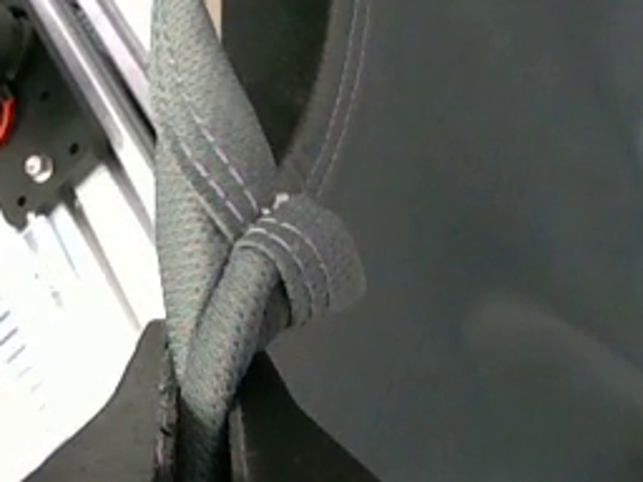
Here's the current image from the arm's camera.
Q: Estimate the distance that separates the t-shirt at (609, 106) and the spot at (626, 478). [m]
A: 0.124
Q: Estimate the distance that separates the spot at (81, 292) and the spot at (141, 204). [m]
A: 0.052
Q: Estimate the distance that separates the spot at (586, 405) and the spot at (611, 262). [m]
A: 0.049
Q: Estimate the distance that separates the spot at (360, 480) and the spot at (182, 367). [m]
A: 0.033
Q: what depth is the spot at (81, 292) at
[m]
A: 0.464
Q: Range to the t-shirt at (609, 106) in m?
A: 0.348
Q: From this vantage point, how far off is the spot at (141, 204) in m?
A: 0.459
